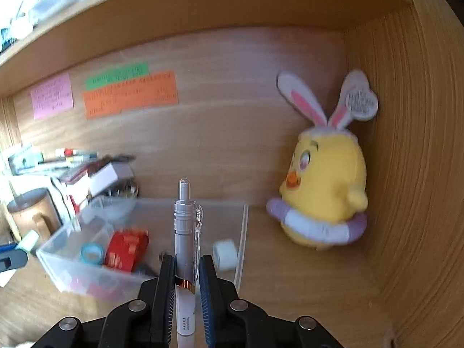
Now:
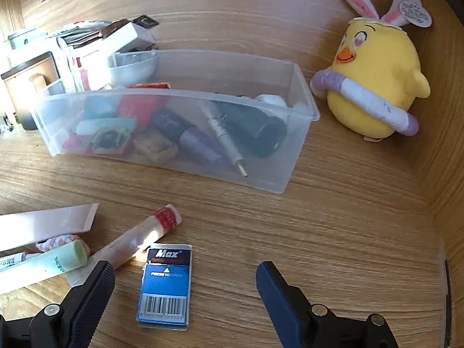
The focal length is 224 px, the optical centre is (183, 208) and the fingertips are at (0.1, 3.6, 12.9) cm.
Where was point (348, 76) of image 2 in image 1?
[292, 206]
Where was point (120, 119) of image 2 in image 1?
[110, 268]
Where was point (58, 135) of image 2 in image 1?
[62, 276]
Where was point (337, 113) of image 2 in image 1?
[289, 235]
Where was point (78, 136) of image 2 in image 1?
[79, 279]
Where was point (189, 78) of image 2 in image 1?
[162, 222]
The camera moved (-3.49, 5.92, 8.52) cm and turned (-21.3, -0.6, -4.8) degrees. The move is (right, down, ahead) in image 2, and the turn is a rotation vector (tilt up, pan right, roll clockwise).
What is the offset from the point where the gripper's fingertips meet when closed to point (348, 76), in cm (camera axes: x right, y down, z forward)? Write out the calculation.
In image 1: (292, 206)
Lens distortion: too large to triangulate
Depth by eye ≈ 16.6 cm
Right of the camera ≈ 18.4 cm
Down from the camera ≈ -14.7 cm
From the fingertips = (right, down, depth) - fingertips = (18.4, -14.7, 16.6) - (0.1, 3.6, 12.9) = (18.3, -18.3, 3.7) cm
Is that point where the fingertips would close? no
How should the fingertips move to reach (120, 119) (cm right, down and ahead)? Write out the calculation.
In image 1: (110, 268)
Lens distortion: too large to triangulate
Depth by eye ≈ 16.2 cm
Right of the camera ≈ -5.0 cm
Down from the camera ≈ -7.0 cm
From the fingertips = (right, down, depth) - fingertips = (-5.0, -7.0, 16.2) - (0.1, 3.6, 12.9) = (-5.1, -10.6, 3.3) cm
Is that point where the fingertips would close? no
